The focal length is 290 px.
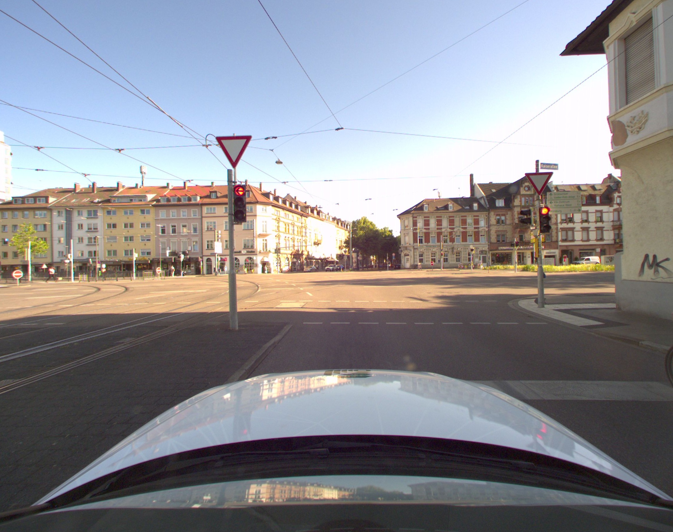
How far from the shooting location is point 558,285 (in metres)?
15.7

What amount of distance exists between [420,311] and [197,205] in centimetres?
6045

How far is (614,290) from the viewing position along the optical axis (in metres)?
7.54

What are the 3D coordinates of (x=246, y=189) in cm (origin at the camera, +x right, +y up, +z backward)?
(-201, 170, -645)

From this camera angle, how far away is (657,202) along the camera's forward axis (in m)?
6.47

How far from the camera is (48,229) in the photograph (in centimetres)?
6022

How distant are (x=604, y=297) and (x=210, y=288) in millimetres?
19021

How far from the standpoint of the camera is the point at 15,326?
7.34 metres

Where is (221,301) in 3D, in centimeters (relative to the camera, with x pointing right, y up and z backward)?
(-441, -135, -1117)

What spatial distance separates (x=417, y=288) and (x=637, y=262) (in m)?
8.80

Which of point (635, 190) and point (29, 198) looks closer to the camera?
point (635, 190)

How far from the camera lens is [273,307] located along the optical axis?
9288mm

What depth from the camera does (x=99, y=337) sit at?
5.93 meters

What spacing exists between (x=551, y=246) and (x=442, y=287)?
180ft

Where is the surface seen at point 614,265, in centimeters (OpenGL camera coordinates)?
(751, 1, -751)

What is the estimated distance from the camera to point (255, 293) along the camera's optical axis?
1383 centimetres

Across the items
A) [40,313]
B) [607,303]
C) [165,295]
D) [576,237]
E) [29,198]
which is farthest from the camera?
[29,198]

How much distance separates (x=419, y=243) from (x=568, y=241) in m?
29.5

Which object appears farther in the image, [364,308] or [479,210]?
[479,210]

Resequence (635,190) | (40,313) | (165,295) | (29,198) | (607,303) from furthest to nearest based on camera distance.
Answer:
(29,198), (165,295), (40,313), (607,303), (635,190)

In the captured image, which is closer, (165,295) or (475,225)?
(165,295)

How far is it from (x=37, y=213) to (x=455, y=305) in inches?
3299

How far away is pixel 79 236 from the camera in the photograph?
197 feet
